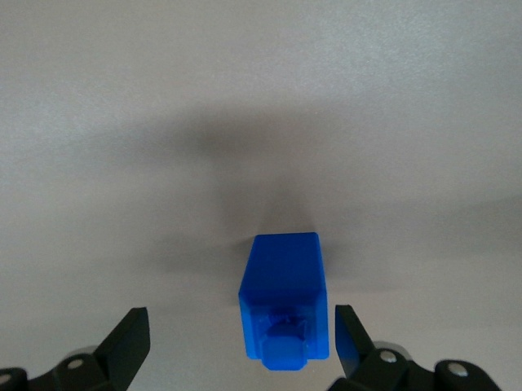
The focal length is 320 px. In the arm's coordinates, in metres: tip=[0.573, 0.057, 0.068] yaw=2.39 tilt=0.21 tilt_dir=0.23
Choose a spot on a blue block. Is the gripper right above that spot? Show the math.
Blue block: at (285, 306)
Where the gripper would land: (247, 293)
Error right in the picture ~ 0.020 m
Error up in the picture ~ -0.002 m
Picture right, in the arm's axes = (cos(yaw), sin(yaw)) = (cos(2.39), sin(2.39)) = (-0.731, 0.683)
Picture up, in the arm's axes = (-sin(yaw), cos(yaw)) = (-0.683, -0.731)
Move = error right * picture right + error up * picture up = 0.020 * (-0.731, 0.683) + (-0.002) * (-0.683, -0.731) = (-0.013, 0.015) m
New position = tip + move = (0.573, 0.057) + (-0.013, 0.015) = (0.560, 0.072) m
Distance to move = sqrt((-0.013)**2 + 0.015**2) = 0.01985 m
Lined up (within 0.02 m)? 0.01985 < 0.02, so yes
